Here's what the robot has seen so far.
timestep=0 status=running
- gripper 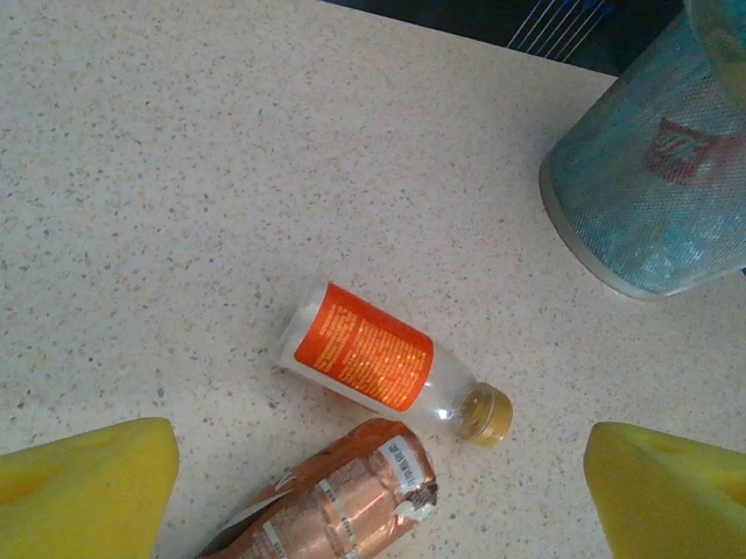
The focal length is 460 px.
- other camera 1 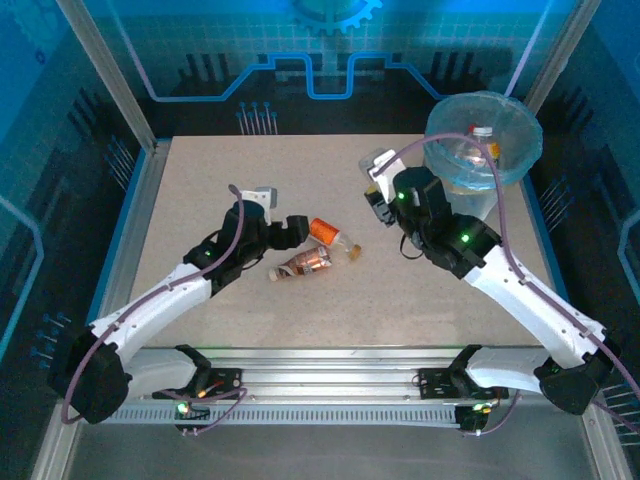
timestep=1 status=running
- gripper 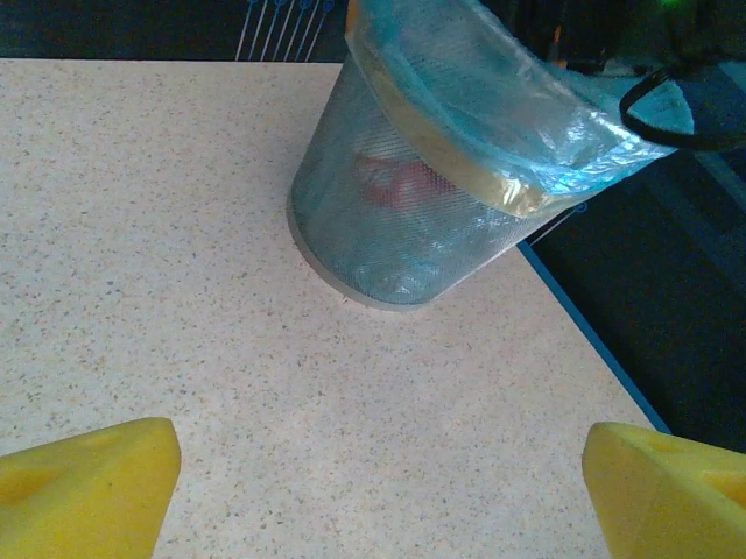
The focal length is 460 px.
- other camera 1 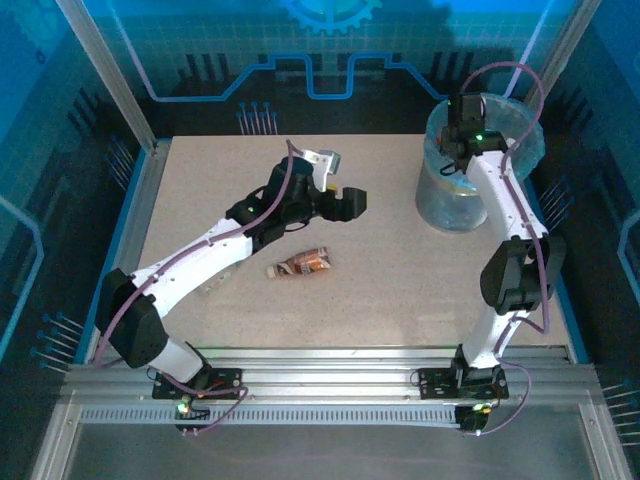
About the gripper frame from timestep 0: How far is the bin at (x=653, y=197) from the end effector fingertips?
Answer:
About 39.0 cm
